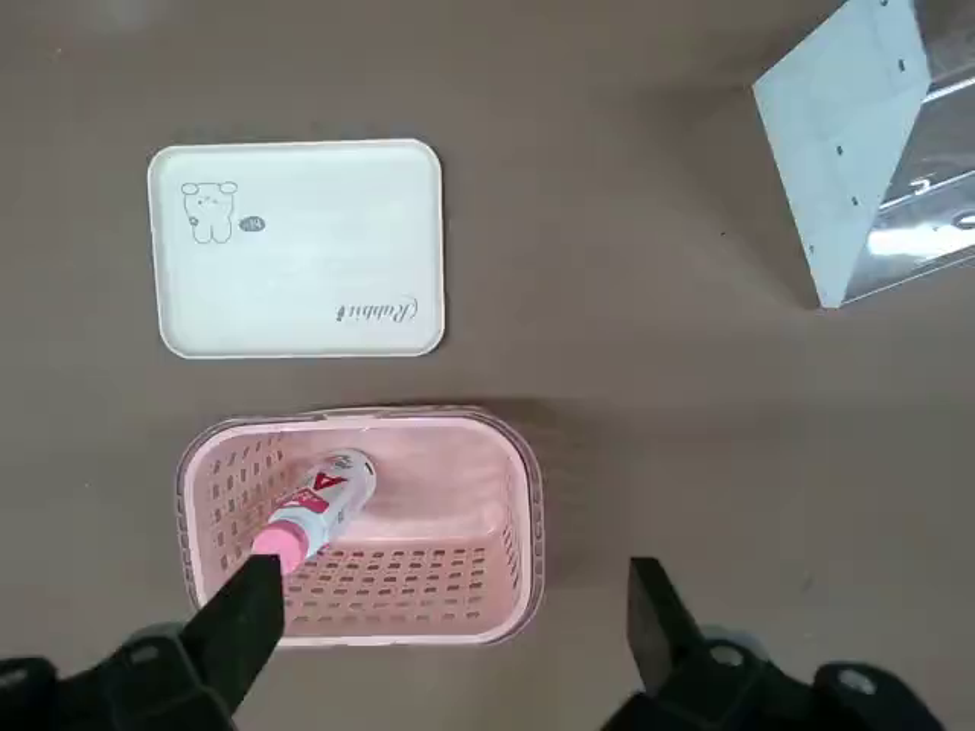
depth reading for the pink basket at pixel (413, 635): 19.6 inches
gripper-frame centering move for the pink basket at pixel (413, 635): 2.4 inches left and 8.4 inches down
